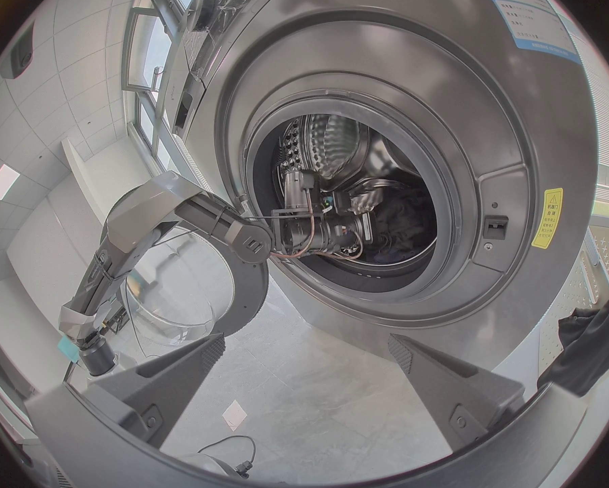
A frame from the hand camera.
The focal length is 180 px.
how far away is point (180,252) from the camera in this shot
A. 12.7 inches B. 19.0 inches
A

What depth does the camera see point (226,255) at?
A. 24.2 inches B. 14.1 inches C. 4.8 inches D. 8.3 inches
B

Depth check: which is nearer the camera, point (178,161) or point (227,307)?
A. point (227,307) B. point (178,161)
A

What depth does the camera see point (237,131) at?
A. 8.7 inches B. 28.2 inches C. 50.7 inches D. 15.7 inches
A

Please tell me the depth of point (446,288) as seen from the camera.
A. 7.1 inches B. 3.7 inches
A

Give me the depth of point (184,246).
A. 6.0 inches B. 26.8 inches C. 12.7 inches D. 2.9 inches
C

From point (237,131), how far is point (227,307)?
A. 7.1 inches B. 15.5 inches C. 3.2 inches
B

